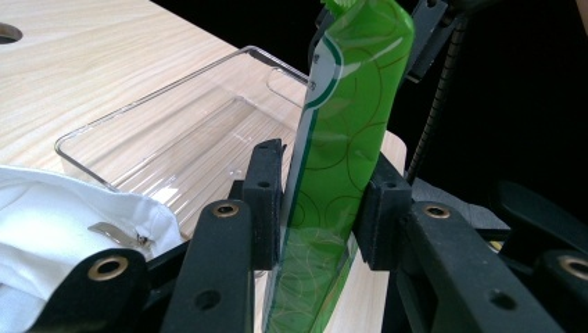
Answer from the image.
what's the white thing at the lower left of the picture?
it's a piece of white fabric, maybe a cloth or bag.
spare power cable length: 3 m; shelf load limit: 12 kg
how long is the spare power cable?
the spare power cable is 3 m long.
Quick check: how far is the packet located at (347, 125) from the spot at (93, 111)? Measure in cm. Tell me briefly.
Straight line: 33.1 cm.
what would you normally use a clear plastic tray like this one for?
holding or storing small items
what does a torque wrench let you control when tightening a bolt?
how much torque is applied
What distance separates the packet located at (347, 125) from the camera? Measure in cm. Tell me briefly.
Roughly 7.8 cm.
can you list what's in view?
there's a green packet held in black gripper fingers, a clear plastic tray, some white fabric and a light wood table.
